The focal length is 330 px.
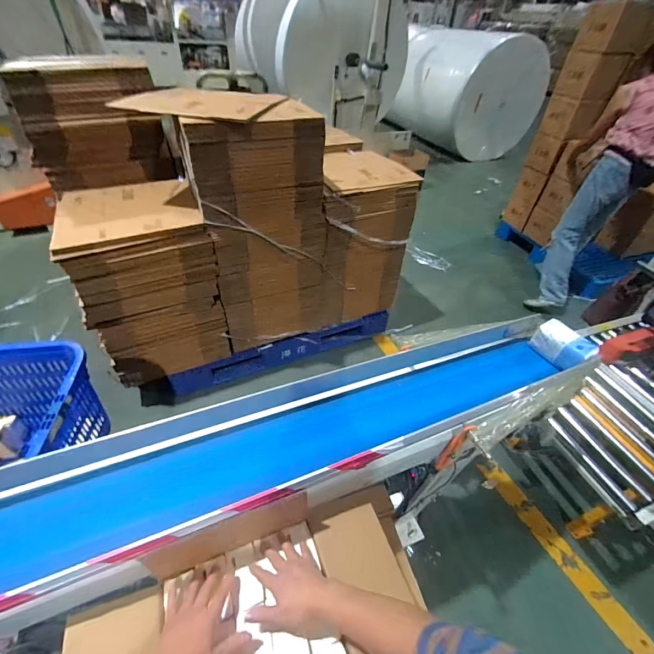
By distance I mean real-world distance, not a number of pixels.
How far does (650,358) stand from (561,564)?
892 millimetres

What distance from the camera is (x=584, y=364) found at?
75.7cm

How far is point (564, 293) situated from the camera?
7.404 feet

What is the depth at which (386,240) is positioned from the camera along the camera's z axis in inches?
66.25

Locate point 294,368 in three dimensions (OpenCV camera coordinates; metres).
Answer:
(-0.176, 0.227, 1.817)

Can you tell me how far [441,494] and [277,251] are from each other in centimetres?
124.5

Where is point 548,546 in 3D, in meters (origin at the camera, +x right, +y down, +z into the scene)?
(0.875, 0.869, 1.316)

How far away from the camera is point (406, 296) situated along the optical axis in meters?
2.25

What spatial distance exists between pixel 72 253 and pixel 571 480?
217.7cm

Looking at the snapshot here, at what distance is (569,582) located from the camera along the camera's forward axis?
1.24 metres

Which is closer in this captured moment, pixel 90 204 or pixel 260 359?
pixel 90 204

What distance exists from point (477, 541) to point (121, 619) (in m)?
1.28

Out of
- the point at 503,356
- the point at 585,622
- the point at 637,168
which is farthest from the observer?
the point at 637,168

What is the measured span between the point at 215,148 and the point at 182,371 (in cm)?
103.1

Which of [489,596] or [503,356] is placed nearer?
[503,356]

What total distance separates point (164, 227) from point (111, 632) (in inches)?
45.45

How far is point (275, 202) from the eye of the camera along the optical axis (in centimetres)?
135.3

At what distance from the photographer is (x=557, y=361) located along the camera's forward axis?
31.62 inches

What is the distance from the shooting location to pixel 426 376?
2.952ft

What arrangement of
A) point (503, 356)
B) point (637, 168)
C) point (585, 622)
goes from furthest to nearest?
point (637, 168) > point (585, 622) > point (503, 356)

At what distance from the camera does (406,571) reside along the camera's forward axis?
784 mm

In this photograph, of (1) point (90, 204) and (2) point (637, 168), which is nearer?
(1) point (90, 204)

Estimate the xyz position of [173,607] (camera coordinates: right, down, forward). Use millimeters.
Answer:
(-233, 424, 504)
